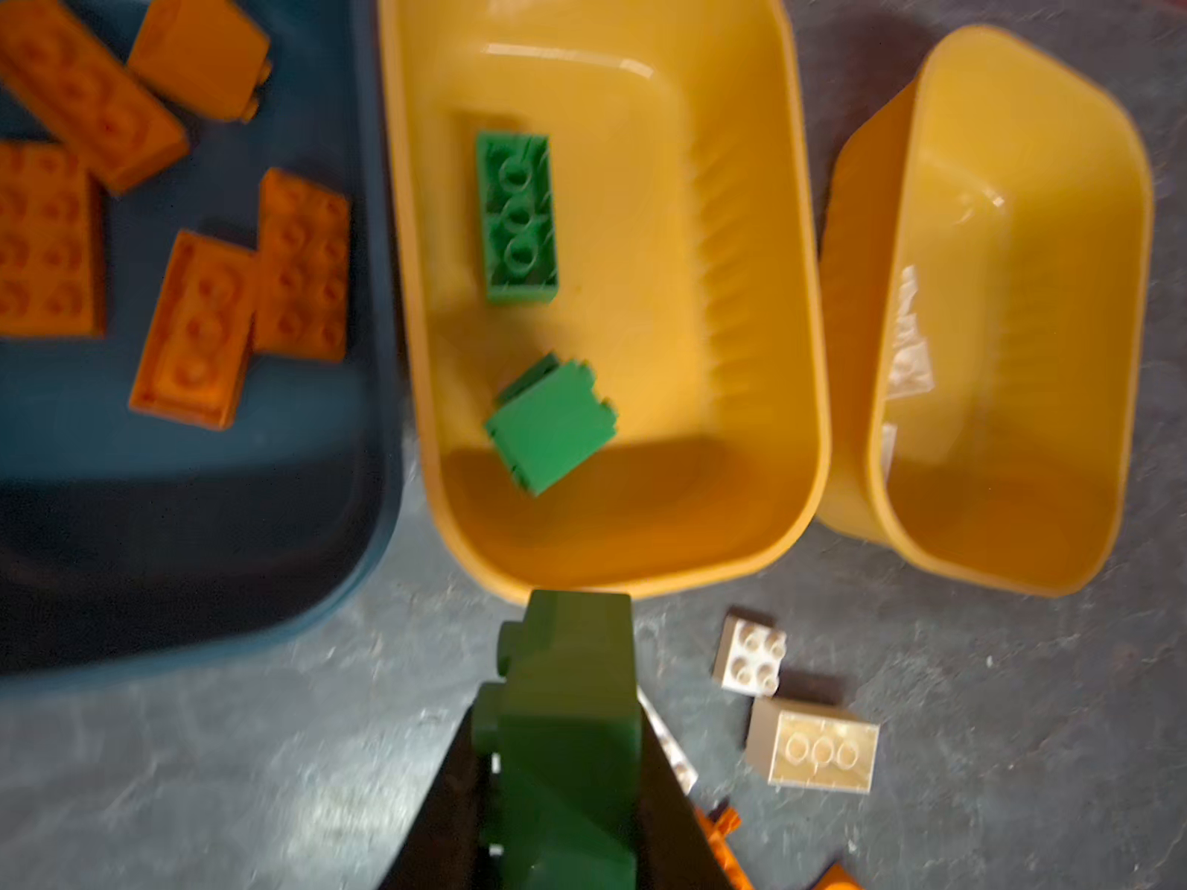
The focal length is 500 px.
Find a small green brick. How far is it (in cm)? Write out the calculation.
Position in the image: (550, 426)
Endpoints: (502, 457), (592, 387)
Span in pixels = √((592 - 502)² + (457 - 387)²) = 114 px
True span ≈ 4.1 cm
Distance = focal length × true span / span in pixels = 500 × 4.1 / 114 = 18.0 cm
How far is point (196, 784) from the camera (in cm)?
20.0
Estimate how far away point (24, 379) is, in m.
0.19
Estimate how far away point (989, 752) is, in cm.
31.4
